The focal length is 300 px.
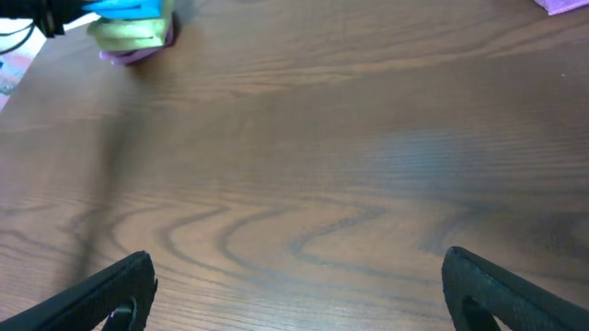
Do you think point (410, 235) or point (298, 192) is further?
point (298, 192)

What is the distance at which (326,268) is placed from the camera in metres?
0.30

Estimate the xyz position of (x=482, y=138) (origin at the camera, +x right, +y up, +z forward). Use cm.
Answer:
(19.3, 2.6, 30.0)

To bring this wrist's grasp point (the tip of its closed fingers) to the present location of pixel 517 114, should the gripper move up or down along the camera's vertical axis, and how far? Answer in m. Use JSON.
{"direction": "up", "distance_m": 0.085}

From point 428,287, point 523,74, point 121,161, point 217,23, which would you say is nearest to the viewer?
point 428,287

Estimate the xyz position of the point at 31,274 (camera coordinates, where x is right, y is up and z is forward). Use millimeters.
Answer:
(-412, -175, 469)

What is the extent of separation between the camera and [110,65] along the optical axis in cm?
66.6

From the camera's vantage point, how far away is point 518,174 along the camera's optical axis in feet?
0.90

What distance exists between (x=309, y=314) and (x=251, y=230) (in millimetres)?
115

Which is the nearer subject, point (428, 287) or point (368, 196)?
point (428, 287)

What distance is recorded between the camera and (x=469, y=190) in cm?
28.4

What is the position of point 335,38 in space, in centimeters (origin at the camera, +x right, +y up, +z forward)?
(6.4, 18.5, 43.6)

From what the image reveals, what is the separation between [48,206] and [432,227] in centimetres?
62.1

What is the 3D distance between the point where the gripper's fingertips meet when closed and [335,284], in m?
0.22

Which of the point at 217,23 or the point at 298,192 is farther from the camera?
the point at 217,23

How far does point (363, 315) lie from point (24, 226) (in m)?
0.60

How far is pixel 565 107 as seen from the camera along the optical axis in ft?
0.93

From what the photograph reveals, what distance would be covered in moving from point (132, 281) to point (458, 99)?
349mm

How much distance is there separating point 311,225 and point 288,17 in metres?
0.36

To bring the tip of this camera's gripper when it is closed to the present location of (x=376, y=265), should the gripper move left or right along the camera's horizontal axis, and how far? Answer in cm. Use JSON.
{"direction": "right", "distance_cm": 8.2}

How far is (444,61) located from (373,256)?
0.24 m

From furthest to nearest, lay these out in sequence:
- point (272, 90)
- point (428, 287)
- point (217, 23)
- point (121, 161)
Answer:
point (217, 23), point (121, 161), point (272, 90), point (428, 287)

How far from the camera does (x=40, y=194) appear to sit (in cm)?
55.6

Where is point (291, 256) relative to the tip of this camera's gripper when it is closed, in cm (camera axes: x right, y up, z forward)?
(0.0, -6.5, 22.9)

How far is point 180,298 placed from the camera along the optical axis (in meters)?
0.35

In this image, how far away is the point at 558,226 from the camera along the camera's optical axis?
24.8 cm

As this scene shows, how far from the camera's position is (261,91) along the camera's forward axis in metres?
0.45
